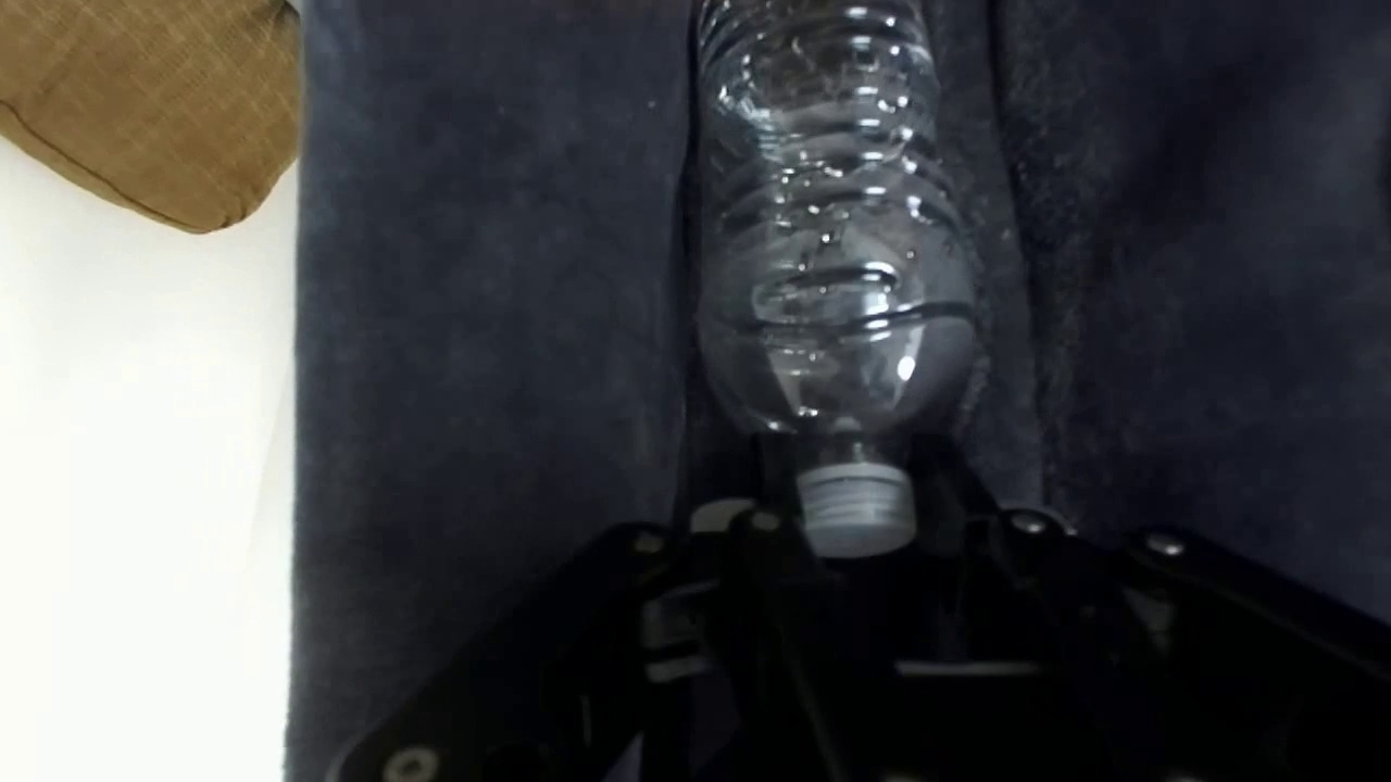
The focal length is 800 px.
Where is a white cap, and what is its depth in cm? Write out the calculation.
Pixel: (855, 509)
Edges: (852, 462), (863, 556)
Apparent size = √((863 - 852)² + (556 - 462)²) = 95 px
Real size ≈ 1.8 cm
Distance = focal length · real size / apparent size = 800 · 1.8 / 95 = 15.2 cm
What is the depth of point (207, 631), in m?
1.41
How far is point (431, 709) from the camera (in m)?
0.09
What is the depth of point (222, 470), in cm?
136.9
